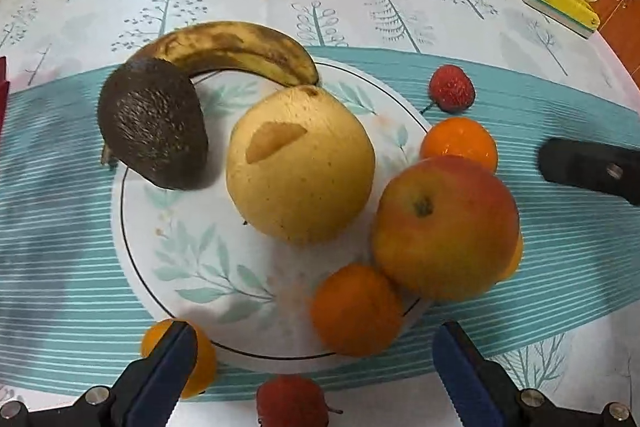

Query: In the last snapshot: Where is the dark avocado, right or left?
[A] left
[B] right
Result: [A] left
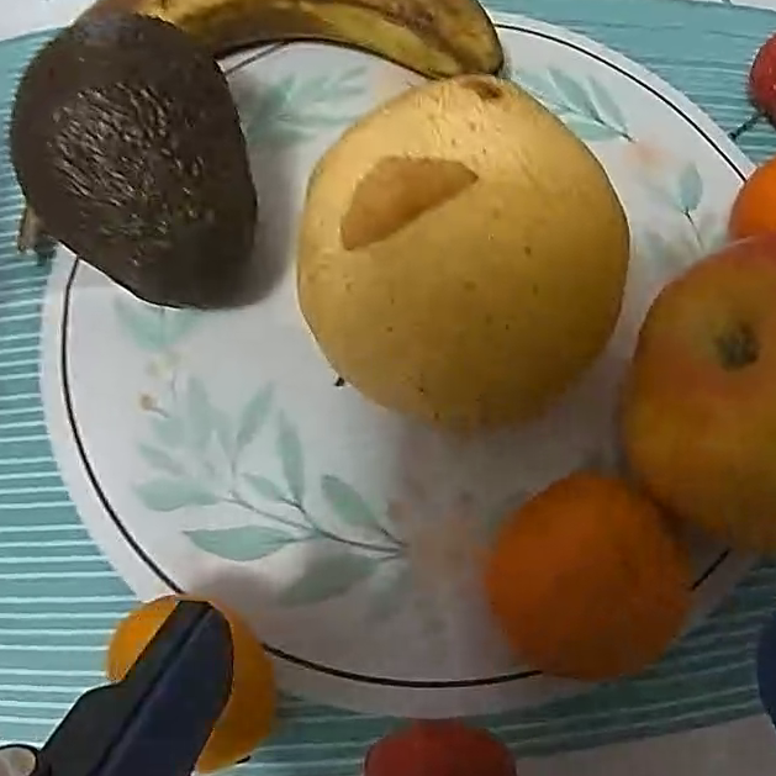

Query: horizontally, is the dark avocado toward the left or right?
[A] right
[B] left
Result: [B] left
